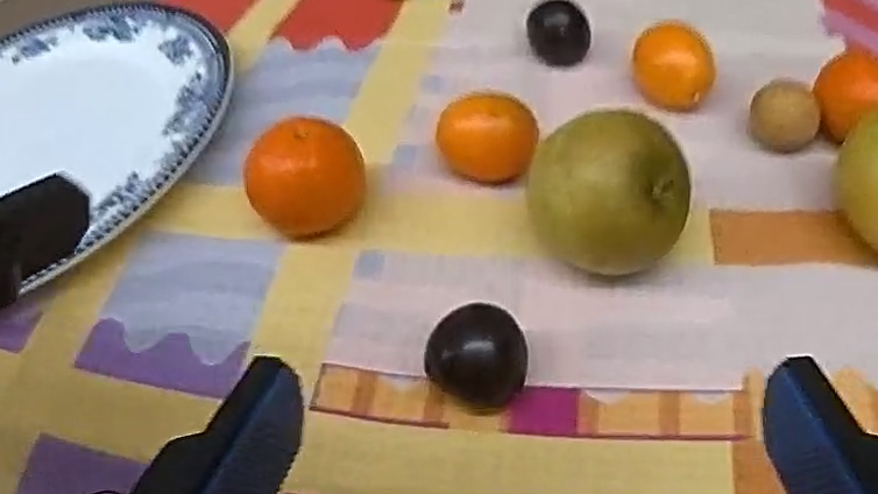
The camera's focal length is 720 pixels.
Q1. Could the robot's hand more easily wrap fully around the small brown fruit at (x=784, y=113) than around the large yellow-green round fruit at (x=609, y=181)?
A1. yes

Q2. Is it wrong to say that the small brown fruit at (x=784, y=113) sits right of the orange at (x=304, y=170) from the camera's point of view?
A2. no

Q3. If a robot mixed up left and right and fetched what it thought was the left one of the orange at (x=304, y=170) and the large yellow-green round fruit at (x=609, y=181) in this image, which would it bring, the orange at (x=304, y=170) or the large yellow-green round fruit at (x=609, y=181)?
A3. the large yellow-green round fruit

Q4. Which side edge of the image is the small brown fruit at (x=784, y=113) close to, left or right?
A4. right

